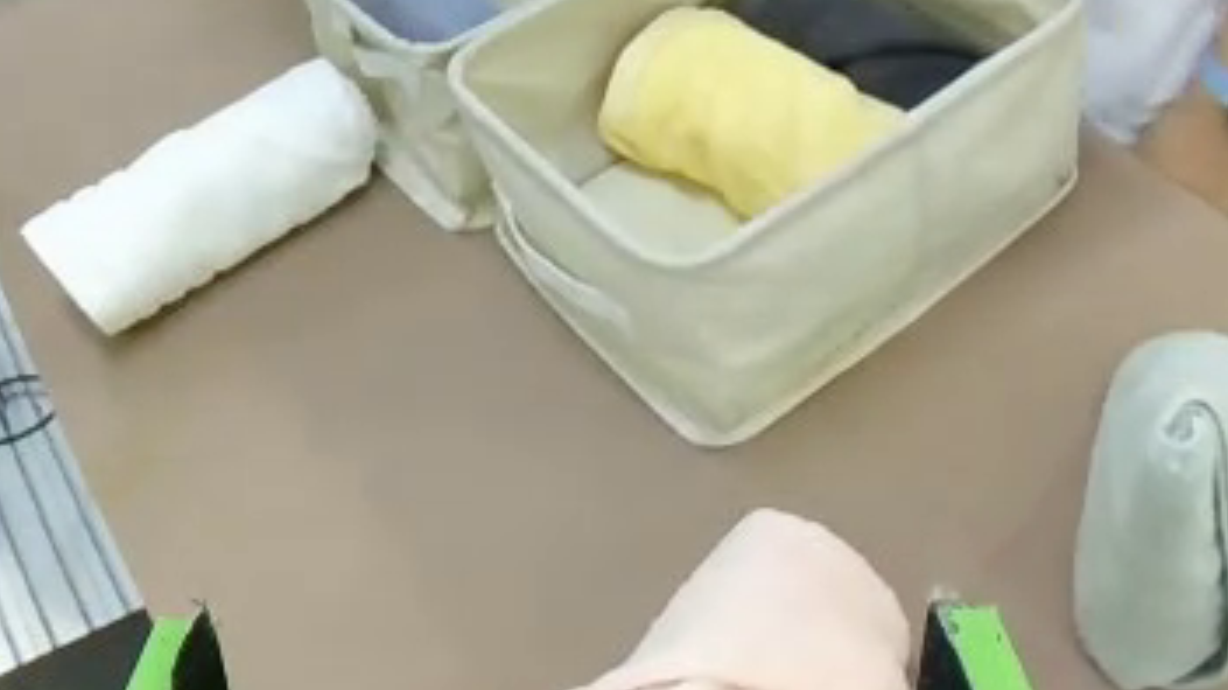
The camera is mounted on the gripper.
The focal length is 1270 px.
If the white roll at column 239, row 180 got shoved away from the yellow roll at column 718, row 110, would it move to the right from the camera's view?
no
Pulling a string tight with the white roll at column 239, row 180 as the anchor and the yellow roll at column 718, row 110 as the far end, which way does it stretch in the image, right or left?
right
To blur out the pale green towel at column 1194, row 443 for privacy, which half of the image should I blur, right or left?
right
